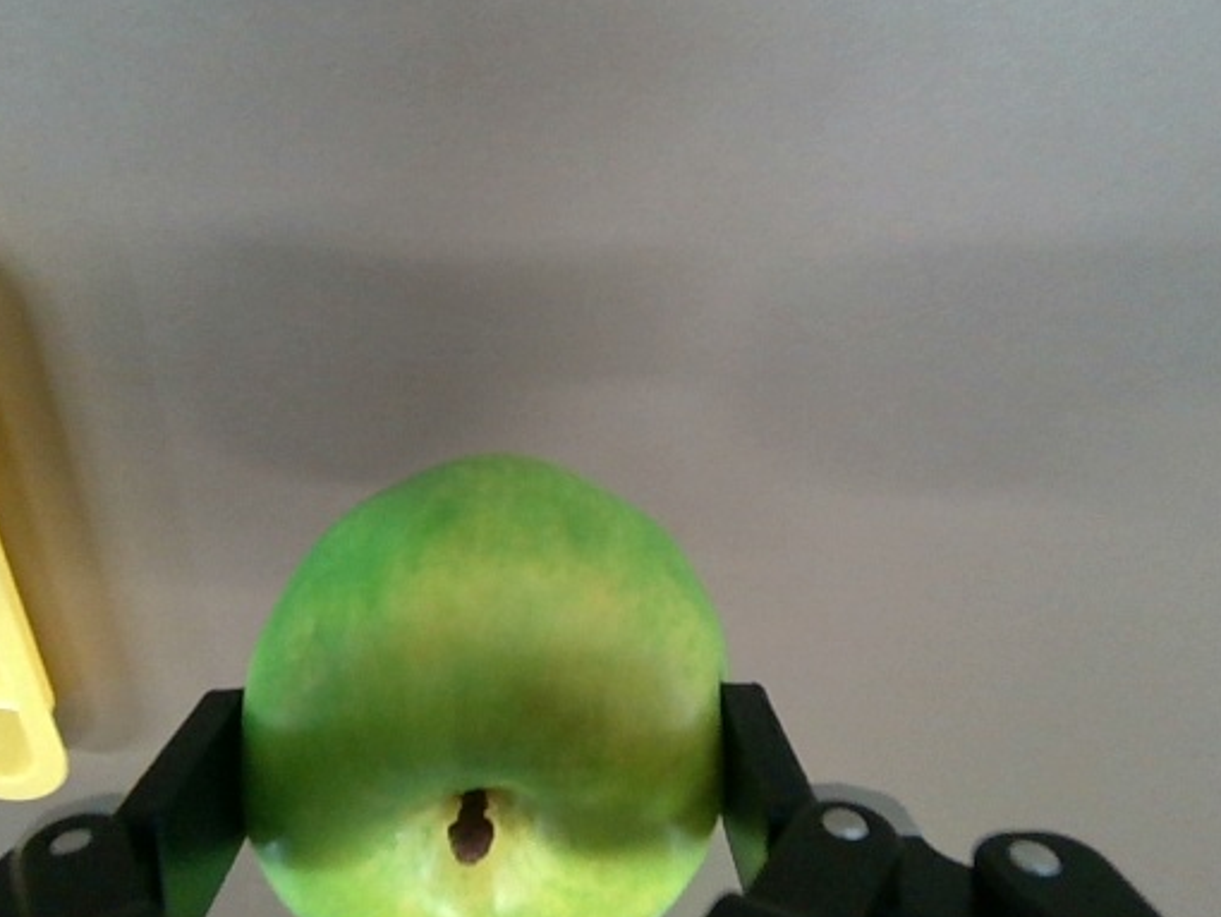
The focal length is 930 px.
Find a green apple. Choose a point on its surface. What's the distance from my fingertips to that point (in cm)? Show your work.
Where the fingertips would meet: at (486, 714), depth ≈ 16.4 cm
Green apple: at (484, 707), depth ≈ 12.6 cm
Forward = object depth - fingertip depth = 12.6 - 16.4 = -3.8 cm
Right of the fingertips ≈ 0.2 cm
Down from the fingertips ≈ -1.5 cm
Distance = √(forward² + right² + down²) = √((-3.8)² + 0.2² + (-1.5)²) = 4.1 cm
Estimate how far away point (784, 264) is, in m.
0.264
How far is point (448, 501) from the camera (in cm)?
14.7
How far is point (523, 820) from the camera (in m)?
0.133
